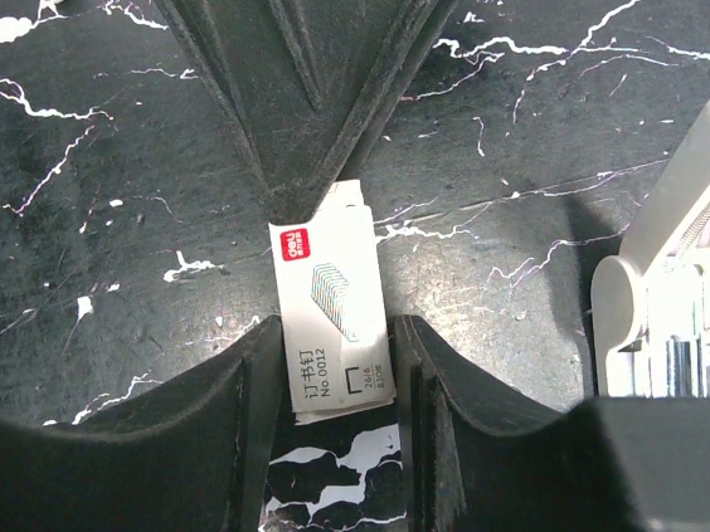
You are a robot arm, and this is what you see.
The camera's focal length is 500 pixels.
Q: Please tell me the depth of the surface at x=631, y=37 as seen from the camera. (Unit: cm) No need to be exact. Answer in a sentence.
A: From the viewpoint of this photo, the surface at x=631, y=37 is 16 centimetres away.
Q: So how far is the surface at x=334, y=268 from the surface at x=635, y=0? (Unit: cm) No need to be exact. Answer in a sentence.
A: The real-world distance between the surface at x=334, y=268 and the surface at x=635, y=0 is approximately 14 centimetres.
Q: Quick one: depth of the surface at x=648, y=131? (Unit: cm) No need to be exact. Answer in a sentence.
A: The surface at x=648, y=131 is at a depth of 16 centimetres.
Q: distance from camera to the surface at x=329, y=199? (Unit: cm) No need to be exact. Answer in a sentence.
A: The surface at x=329, y=199 appears at a camera distance of 14 centimetres.
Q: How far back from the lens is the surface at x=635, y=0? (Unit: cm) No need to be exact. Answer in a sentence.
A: The distance from the camera to the surface at x=635, y=0 is 16 centimetres.
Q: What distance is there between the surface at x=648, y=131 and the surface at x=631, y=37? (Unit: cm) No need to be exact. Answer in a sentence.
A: A straight line from the surface at x=648, y=131 to the surface at x=631, y=37 would be 3 centimetres long.
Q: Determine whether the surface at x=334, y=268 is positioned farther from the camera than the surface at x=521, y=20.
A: no
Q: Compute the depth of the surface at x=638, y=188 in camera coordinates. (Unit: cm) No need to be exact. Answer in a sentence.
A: The image puts the surface at x=638, y=188 at a depth of 16 centimetres.
